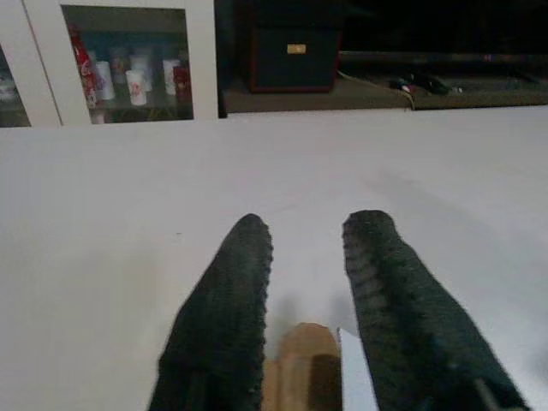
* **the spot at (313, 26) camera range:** 85.8 centimeters
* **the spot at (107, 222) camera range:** 29.2 centimeters
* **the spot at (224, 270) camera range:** 7.2 centimeters
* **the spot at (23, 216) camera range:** 29.2 centimeters
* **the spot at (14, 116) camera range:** 82.5 centimeters
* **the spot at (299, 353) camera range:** 17.0 centimeters
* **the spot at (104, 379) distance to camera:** 18.3 centimeters
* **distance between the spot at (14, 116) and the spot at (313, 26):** 75.4 centimeters
